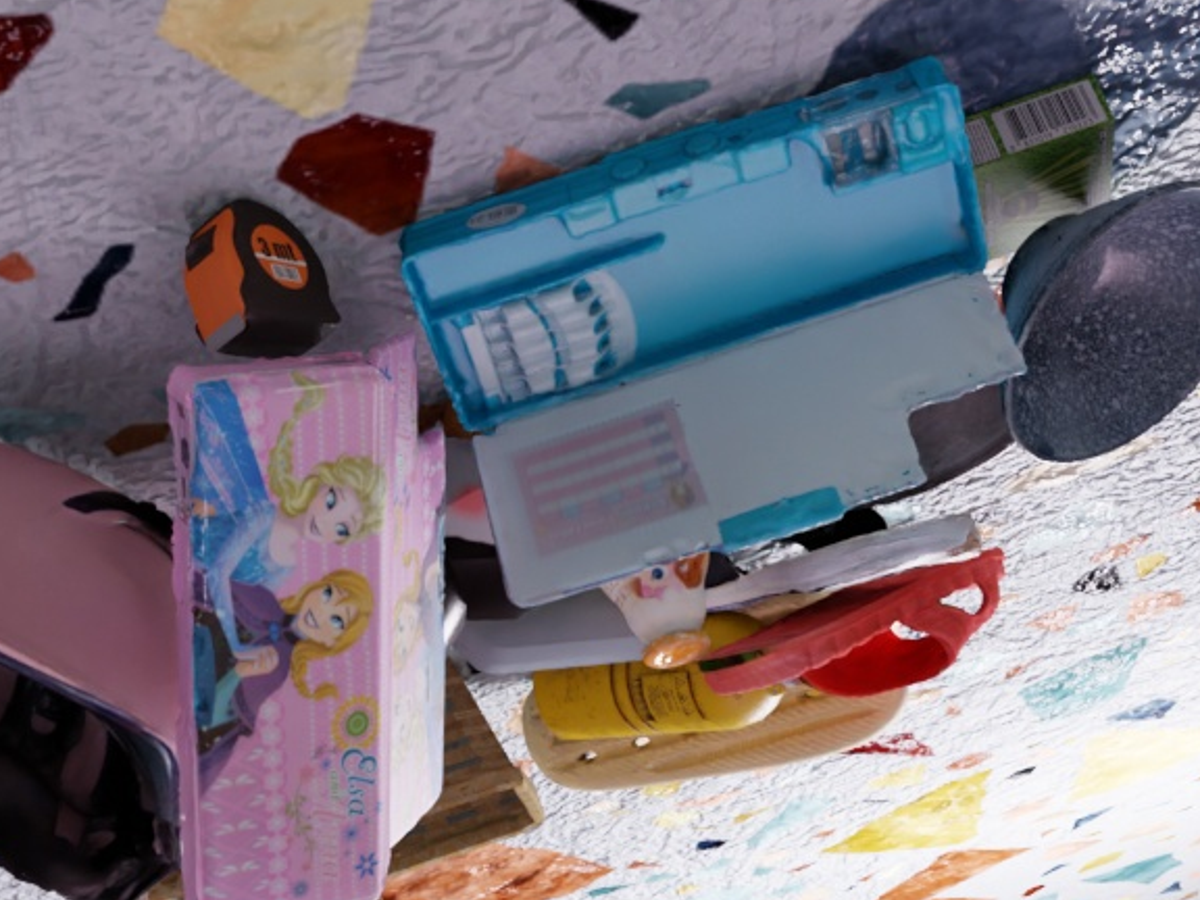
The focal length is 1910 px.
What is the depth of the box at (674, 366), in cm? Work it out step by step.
Edge pixels: (452, 405), (986, 243)
True size ≈ 22.7 cm
Size in the image = √((986 − 452)² + (405 − 243)²) = 558 px
Depth = focal length × true size ÷ size in the image = 1910 × 22.7 ÷ 558 = 77.7 cm
